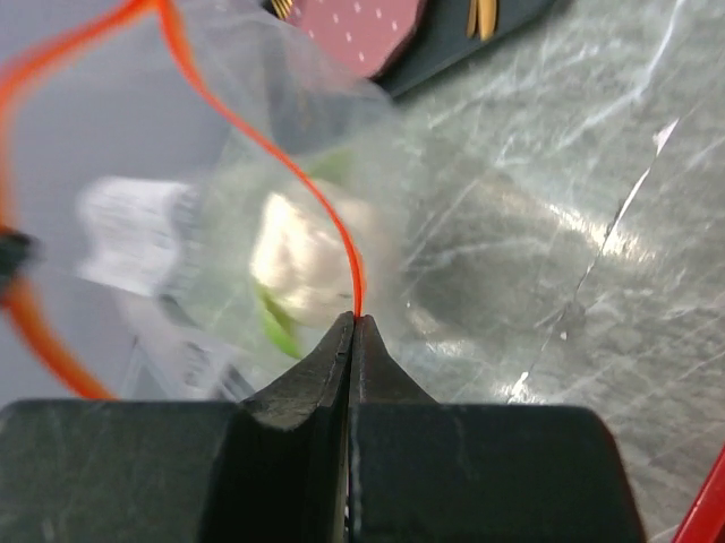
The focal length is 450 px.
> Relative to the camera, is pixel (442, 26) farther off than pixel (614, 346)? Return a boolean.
true
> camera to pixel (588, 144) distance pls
13.6 in
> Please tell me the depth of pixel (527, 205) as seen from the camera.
14.6 in
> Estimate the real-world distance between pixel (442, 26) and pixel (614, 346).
13.1 in
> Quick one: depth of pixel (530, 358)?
14.1 in
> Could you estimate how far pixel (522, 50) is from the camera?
15.1 in
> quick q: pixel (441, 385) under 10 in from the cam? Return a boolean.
false
